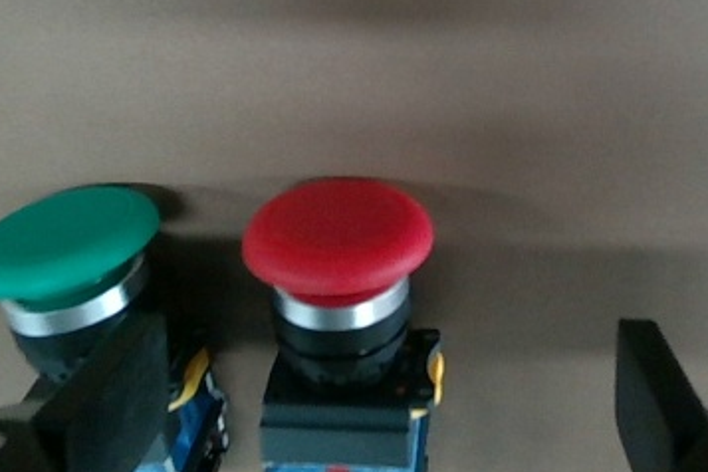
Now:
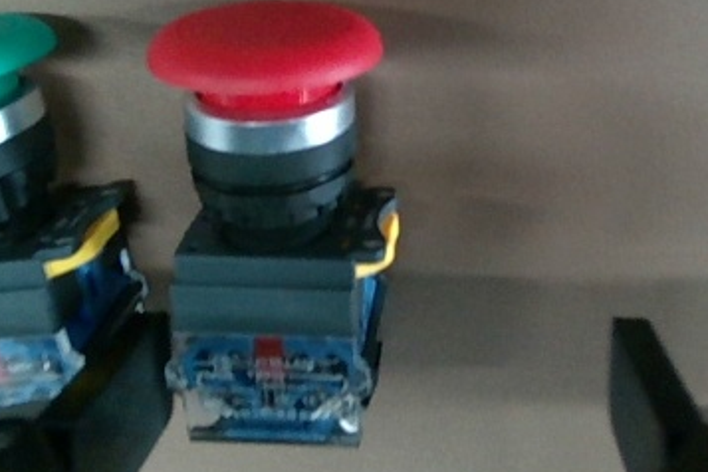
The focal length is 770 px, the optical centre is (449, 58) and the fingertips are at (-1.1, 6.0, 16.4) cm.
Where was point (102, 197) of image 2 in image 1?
[193, 337]
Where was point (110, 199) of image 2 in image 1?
[200, 339]
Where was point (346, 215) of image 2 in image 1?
[400, 360]
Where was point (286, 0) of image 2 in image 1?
[347, 178]
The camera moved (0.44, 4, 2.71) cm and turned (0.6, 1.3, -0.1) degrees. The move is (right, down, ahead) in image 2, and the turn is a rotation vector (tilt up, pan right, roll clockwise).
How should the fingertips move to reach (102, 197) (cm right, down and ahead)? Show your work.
In image 1: (193, 337)
Lens distortion: small
With the camera's turn undone = (193, 337) rotated by (-0.6, -1.3, 0.1) degrees = (172, 348)
Disparity in y = 348 − 197 = 151 px
Pixels from centre = 348 − 58 = 290 px
Depth = (focal length × move down − pixels from centre × move ahead) / disparity = (770 × 4 − 290 × 2.71) / 151 = (3080 − 785.9) / 151 = 2294.1 / 151 = 15.2 cm
Right of the camera = (x − centre x) × depth / focal length = (102 − 449) × 15.2 / 770 = -6.8 cm
Down from the camera = (y − centre y) × depth / focal length = (197 − 58) × 15.2 / 770 = 2.7 cm
From the fingertips = (right, down, depth) − fingertips = (-6.8, 2.7, 15.2) − (-1.1, 6.0, 16.4) = (-5.7, -3.3, -1.2) cm
Between the fingers? no
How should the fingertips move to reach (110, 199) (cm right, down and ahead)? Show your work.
In image 1: (200, 339)
Lens distortion: small
With the camera's turn undone = (200, 339) rotated by (-0.6, -1.3, 0.1) degrees = (179, 350)
Disparity in y = 350 − 199 = 151 px
Pixels from centre = 350 − 58 = 292 px
Depth = (focal length × move down − pixels from centre × move ahead) / disparity = (770 × 4 − 292 × 2.71) / 151 = (3080 − 791.32) / 151 = 2288.68 / 151 = 15.2 cm
Right of the camera = (x − centre x) × depth / focal length = (110 − 449) × 15.2 / 770 = -6.7 cm
Down from the camera = (y − centre y) × depth / focal length = (199 − 58) × 15.2 / 770 = 2.8 cm
From the fingertips = (right, down, depth) − fingertips = (-6.7, 2.8, 15.2) − (-1.1, 6.0, 16.4) = (-5.6, -3.2, -1.2) cm
Between the fingers? no
